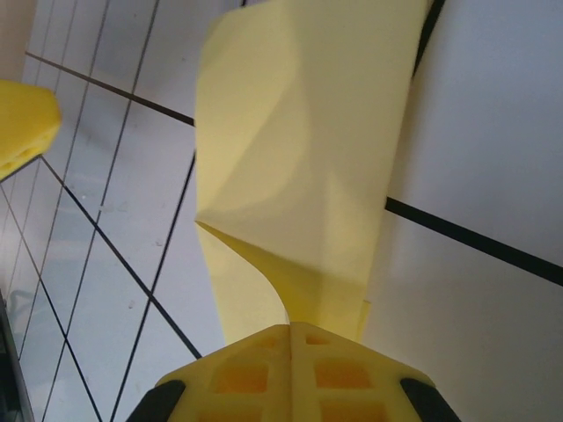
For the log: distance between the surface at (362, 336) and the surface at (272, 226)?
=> Around 5.2 cm.
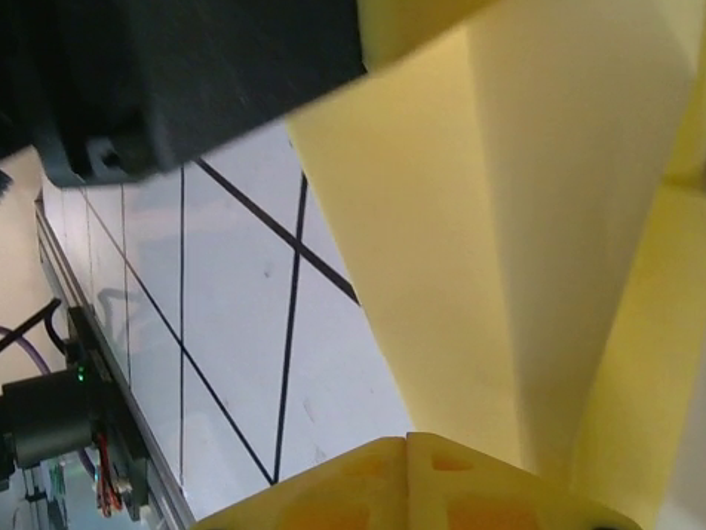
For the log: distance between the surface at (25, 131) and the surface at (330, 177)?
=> Around 7.7 cm.
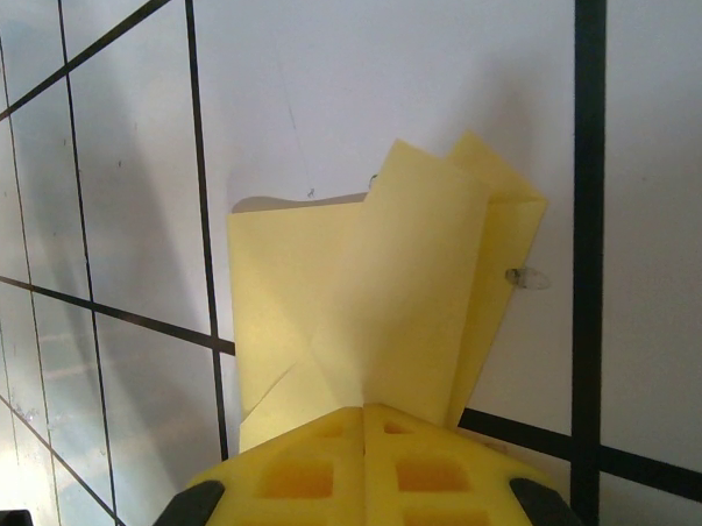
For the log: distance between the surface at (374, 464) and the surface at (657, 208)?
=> Around 5.2 cm.
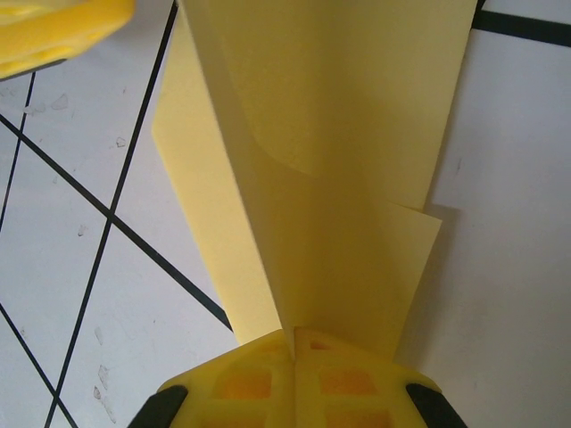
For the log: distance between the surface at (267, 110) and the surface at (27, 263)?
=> Around 17.1 cm.
